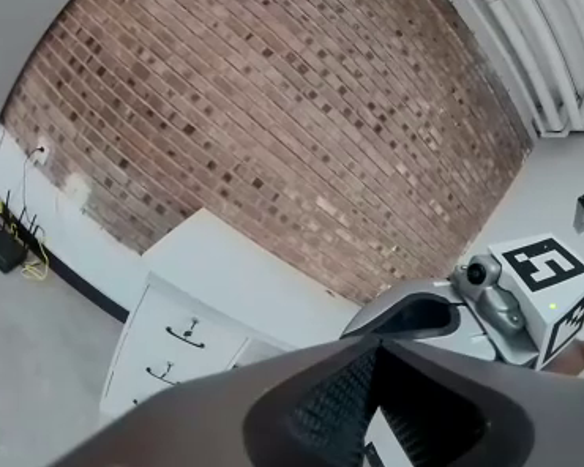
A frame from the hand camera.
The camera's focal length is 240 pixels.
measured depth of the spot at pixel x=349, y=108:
1068 millimetres
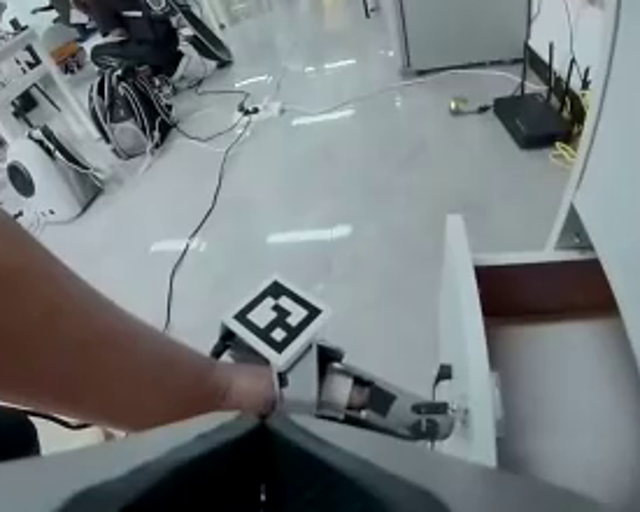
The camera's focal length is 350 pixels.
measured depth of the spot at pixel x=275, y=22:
2626 millimetres
